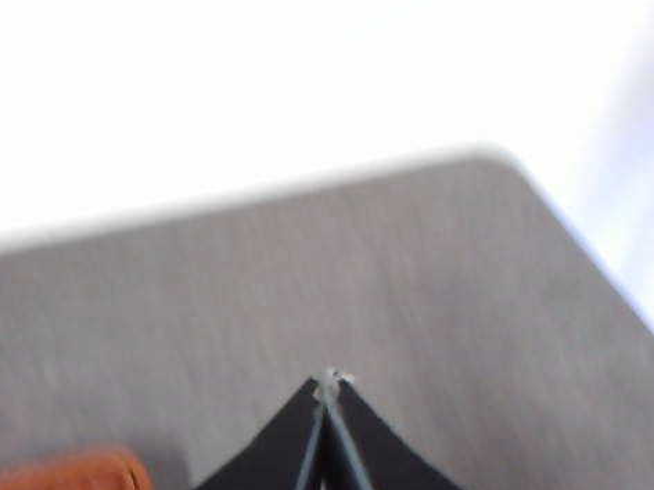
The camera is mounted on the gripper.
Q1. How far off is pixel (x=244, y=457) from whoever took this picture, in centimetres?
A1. Looks like 9.3 cm.

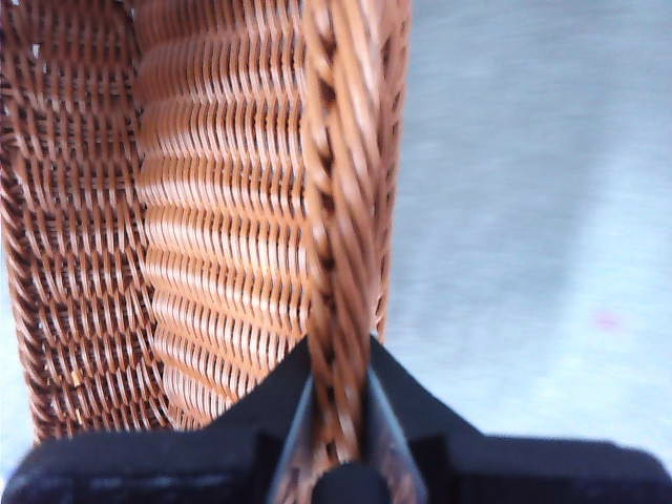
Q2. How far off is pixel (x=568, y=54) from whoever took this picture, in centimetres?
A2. Looks like 22.2 cm.

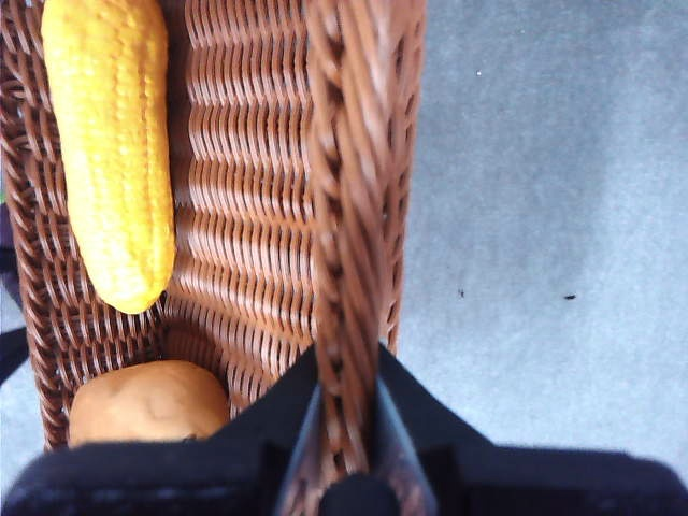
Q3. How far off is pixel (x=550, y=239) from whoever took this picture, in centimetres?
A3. Looks like 23.9 cm.

